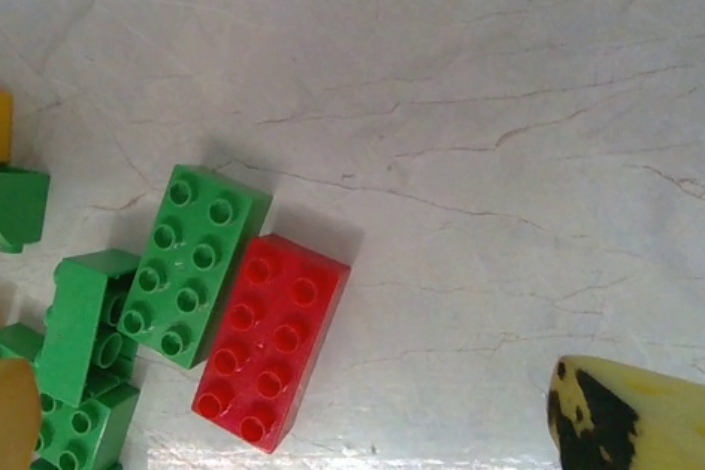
Operator: Which side of the fingers is the red brick on, and how far over (cm)? Answer in a sentence.
Robot: The off-center distance of the red brick from the gripper centerline is 0.5 cm to the left.
Operator: What's the distance to the red brick from the camera position (cm)? Answer in a sentence.
Robot: Seen from the camera, the red brick lies at a depth of 18.5 cm.
